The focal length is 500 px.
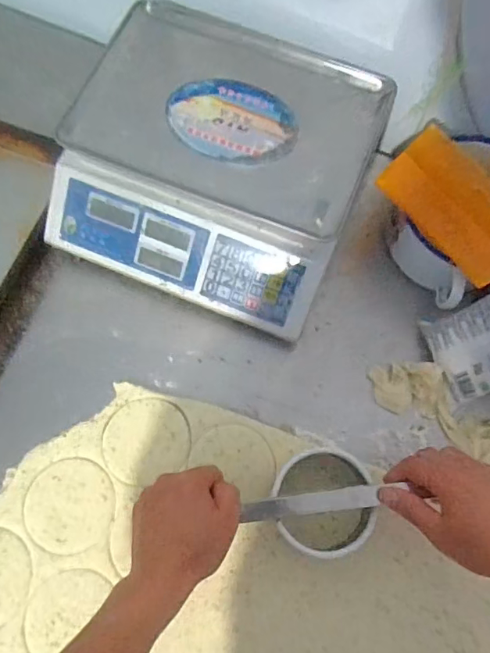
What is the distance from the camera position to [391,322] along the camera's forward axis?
625mm

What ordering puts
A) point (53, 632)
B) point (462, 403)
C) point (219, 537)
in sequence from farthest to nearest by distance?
point (462, 403) → point (53, 632) → point (219, 537)

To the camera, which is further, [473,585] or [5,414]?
[5,414]

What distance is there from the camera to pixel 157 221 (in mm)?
575

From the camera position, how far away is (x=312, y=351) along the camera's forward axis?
62.2cm

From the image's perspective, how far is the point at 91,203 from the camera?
588mm

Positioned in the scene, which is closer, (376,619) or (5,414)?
(376,619)

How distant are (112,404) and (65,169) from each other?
0.910 feet

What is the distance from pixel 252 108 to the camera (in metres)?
0.59

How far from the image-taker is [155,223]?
57.7 centimetres

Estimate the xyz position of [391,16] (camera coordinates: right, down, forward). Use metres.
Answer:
(0.180, -0.379, 0.614)

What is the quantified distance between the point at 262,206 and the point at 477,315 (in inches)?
10.50

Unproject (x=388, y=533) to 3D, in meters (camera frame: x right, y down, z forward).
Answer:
(0.158, 0.226, 0.540)

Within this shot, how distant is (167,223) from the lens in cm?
57.0

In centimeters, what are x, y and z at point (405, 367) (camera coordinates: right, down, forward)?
(19.1, 4.9, 58.9)

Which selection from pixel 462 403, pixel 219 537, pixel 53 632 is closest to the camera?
pixel 219 537

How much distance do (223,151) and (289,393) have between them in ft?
0.96

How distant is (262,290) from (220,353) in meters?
0.10

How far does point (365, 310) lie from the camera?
62.8 cm

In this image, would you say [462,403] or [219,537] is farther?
[462,403]

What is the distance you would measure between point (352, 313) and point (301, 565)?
0.984ft

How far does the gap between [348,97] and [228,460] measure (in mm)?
441

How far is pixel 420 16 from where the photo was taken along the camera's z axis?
1.981 ft
